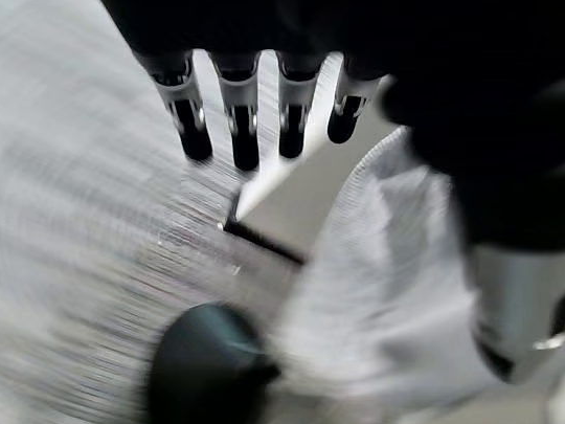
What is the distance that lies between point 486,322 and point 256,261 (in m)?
0.580

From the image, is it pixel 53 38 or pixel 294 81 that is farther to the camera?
pixel 53 38

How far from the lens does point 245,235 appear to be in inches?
28.51

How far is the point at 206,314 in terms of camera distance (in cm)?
58.7

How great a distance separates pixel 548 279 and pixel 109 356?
577mm

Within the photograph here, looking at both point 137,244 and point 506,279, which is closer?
point 506,279

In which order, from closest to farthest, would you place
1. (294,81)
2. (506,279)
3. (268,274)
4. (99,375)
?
(506,279) → (294,81) → (99,375) → (268,274)

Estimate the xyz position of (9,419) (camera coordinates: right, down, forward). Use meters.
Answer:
(-0.356, 0.271, 0.427)

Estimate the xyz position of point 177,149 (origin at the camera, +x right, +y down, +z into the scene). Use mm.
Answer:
(-233, -139, 735)

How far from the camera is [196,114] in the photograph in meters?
0.173

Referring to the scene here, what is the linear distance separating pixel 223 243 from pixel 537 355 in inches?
22.99

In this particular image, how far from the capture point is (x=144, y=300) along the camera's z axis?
57.0 centimetres

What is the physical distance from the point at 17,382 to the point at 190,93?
1.689ft

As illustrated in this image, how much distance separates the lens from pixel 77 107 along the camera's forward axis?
670 millimetres

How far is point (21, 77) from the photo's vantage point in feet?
2.120

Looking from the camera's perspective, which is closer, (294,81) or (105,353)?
(294,81)

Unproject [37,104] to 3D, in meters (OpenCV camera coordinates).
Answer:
(-0.464, -0.204, 0.636)

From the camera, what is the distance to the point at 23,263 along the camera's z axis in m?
0.509

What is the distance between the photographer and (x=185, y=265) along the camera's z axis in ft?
2.067

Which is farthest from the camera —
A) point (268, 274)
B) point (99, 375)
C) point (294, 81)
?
point (268, 274)

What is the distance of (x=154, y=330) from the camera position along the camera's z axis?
1.834 feet

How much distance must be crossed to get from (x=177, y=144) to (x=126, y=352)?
1.417ft

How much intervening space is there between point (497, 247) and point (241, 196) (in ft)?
2.273
